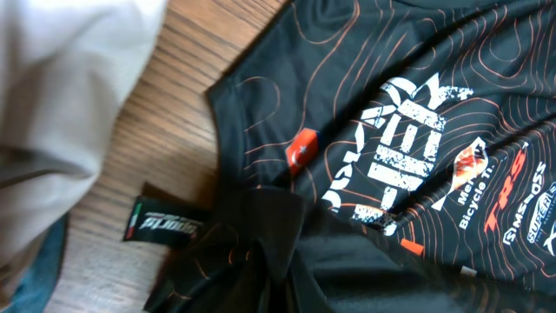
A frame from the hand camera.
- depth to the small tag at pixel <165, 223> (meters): 0.18
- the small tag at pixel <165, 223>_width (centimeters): 3
